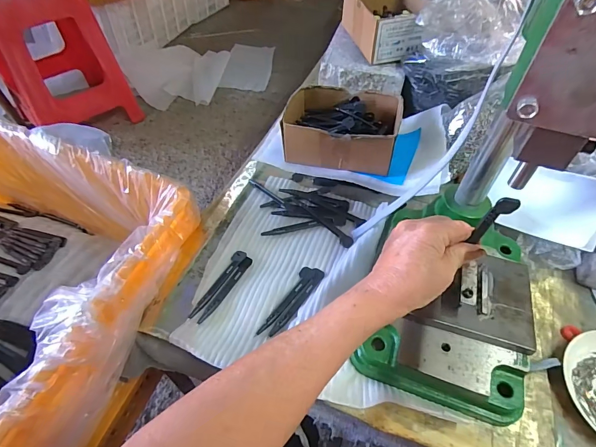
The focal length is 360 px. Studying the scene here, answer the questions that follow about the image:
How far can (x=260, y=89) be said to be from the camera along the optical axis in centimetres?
154.5

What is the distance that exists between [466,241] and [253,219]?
0.865ft

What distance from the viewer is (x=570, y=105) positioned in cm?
20.0

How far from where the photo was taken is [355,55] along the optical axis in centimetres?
60.8

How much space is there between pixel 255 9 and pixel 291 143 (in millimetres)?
1884

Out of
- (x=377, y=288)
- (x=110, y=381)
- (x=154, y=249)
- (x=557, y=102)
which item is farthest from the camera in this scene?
(x=154, y=249)

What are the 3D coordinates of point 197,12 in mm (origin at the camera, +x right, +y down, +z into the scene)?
(-495, -1041, 1806)

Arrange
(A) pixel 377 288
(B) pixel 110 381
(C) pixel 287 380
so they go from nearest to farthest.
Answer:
(C) pixel 287 380
(A) pixel 377 288
(B) pixel 110 381

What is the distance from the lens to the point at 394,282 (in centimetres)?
29.6

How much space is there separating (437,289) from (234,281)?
0.224 meters

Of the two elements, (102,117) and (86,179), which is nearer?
(86,179)

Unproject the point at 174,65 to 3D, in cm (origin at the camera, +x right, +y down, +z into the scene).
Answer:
(-51.5, -66.2, 153.5)

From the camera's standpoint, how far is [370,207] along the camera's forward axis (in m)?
0.504

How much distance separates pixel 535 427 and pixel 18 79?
1.372 meters

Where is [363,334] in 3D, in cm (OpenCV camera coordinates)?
(5.2, 8.8, 28.6)

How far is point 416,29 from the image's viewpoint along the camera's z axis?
554 millimetres

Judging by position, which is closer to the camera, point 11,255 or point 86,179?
point 86,179

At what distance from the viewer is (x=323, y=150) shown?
510 mm

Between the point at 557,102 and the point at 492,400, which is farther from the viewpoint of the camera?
the point at 492,400

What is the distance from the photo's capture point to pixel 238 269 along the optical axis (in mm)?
431

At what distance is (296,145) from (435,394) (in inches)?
13.90

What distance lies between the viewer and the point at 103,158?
480mm

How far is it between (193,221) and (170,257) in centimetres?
5.5
